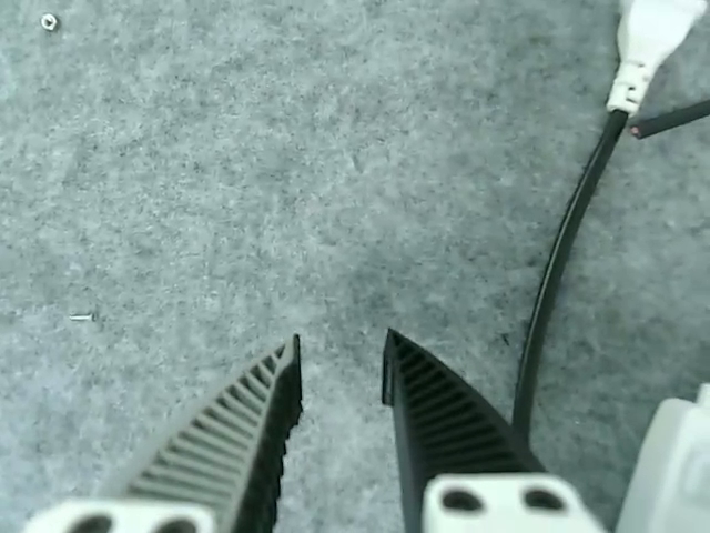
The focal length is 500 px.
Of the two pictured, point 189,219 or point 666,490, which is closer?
point 666,490

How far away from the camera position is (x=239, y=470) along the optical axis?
0.082 meters

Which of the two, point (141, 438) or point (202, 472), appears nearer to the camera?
point (202, 472)

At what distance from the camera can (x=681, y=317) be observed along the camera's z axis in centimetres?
16.0

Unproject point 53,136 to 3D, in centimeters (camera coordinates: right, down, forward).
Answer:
(-10.8, -4.7, 18.1)

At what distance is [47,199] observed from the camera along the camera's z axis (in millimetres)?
179

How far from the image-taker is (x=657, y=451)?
14.6cm

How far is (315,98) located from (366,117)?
0.019m

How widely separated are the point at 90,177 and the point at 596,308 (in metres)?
0.179

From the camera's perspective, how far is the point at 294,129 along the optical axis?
174 millimetres

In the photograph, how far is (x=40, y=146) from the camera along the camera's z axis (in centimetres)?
18.1

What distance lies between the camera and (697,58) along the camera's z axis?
0.544 feet

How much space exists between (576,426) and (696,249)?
0.069m

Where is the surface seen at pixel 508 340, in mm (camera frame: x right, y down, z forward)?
(51, 24, 164)

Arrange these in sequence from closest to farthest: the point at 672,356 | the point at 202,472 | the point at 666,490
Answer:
the point at 202,472
the point at 666,490
the point at 672,356

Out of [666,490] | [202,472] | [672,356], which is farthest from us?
[672,356]

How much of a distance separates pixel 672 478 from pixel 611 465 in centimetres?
2.1

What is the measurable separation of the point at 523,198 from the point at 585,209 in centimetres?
2.0

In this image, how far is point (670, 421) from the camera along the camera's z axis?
0.474ft

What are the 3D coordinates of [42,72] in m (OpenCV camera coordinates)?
(-0.113, -0.071, 0.183)

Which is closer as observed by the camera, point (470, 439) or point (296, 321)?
point (470, 439)

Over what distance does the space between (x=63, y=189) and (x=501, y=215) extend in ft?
0.503

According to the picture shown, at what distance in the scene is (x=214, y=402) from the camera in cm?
9.8
